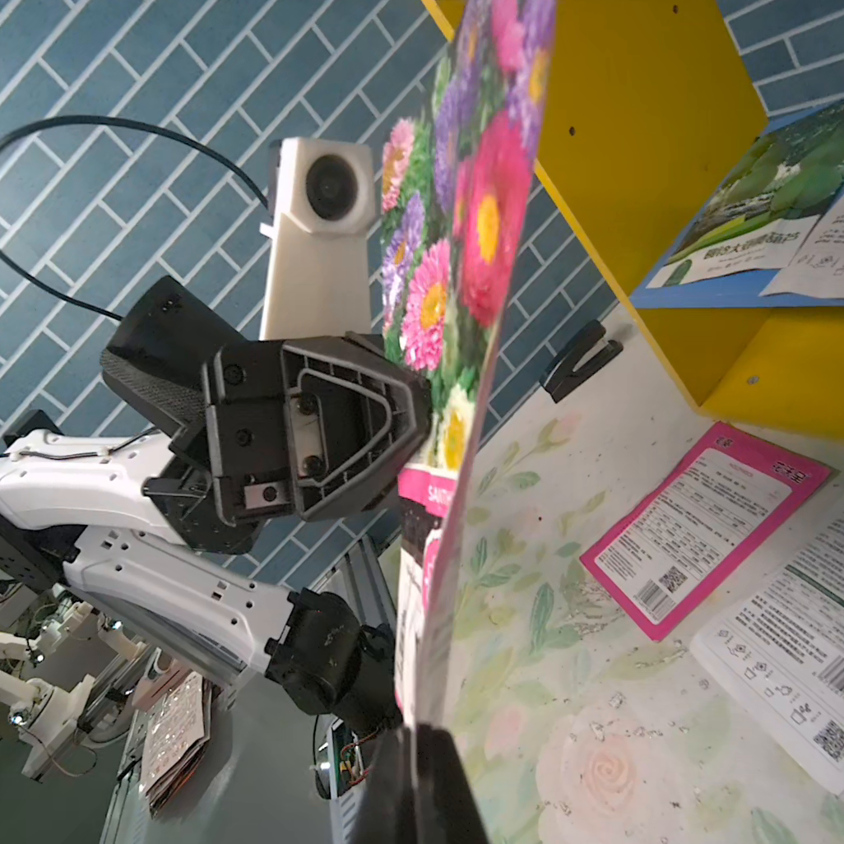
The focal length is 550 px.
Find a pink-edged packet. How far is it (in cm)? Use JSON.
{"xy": [737, 485], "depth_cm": 45.4}
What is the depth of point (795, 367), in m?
0.48
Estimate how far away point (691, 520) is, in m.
0.46
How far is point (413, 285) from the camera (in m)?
0.18
